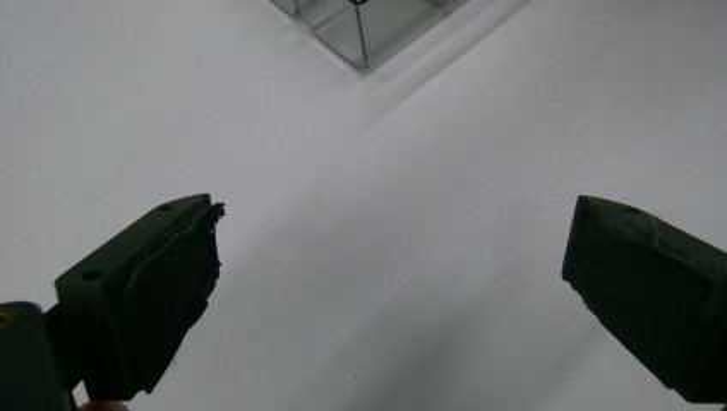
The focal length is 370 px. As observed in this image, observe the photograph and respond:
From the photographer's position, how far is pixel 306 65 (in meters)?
0.202

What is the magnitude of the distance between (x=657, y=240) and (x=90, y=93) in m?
0.271

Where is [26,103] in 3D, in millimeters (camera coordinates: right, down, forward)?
(-200, -60, 219)

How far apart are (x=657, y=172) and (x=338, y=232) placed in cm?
13.4

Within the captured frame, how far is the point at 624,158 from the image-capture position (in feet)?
0.507

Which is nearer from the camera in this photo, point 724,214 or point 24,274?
point 724,214

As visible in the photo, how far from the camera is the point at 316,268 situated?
15.4 centimetres

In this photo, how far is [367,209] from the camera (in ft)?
0.531

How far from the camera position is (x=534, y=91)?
0.174m

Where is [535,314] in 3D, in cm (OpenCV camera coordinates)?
(6.4, 4.0, 13.5)

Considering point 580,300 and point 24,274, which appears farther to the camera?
point 24,274

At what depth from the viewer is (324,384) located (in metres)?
0.136

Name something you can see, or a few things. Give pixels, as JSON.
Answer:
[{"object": "clear box", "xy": [366, 26]}]

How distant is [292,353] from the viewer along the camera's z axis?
0.141 meters

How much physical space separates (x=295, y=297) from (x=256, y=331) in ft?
0.066

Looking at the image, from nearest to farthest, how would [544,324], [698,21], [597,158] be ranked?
[544,324]
[597,158]
[698,21]

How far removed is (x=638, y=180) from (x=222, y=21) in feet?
0.776

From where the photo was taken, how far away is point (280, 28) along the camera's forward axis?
0.217 m
